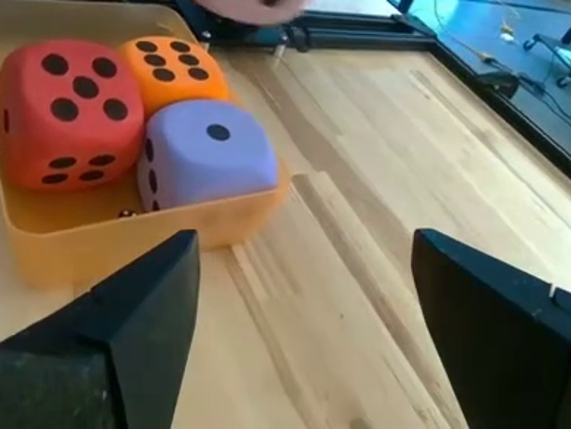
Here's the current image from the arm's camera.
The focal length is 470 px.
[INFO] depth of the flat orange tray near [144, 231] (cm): 28.6
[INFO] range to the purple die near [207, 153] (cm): 30.9
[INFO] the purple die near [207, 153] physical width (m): 0.095
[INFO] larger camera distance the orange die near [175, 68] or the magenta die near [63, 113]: orange die
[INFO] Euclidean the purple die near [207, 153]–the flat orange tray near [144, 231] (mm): 64
